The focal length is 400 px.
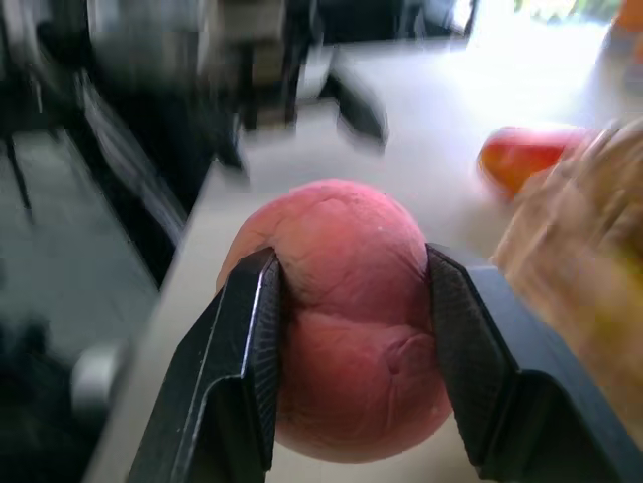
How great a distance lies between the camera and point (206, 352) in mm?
62

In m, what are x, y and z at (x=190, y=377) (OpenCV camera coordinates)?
(-0.019, 0.020, 0.059)

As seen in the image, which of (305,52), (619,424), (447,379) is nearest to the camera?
(619,424)

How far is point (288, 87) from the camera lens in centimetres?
23.0

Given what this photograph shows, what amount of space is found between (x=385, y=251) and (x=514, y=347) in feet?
0.106

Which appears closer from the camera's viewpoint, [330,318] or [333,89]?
[330,318]

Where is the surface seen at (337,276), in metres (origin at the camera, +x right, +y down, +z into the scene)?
(0.004, 0.007, 0.081)

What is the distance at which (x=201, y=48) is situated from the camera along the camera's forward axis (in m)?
0.224

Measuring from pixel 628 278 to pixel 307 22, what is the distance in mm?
188

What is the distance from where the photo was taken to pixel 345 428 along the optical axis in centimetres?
7.9

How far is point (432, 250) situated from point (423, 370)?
26 millimetres

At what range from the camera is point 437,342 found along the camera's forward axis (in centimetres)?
8.4

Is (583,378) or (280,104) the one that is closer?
(583,378)

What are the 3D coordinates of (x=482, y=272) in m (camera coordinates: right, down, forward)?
(0.031, 0.006, 0.073)

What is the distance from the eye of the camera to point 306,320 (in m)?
0.083

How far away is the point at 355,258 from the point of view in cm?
8.2

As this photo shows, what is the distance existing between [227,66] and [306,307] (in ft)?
0.592

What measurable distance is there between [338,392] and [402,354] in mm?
15

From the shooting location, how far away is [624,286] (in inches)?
3.78

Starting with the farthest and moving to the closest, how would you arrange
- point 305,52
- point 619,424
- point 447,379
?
point 305,52 → point 447,379 → point 619,424

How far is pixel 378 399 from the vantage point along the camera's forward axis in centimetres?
7.8

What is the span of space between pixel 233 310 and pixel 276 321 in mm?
16

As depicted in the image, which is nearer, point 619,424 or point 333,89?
point 619,424
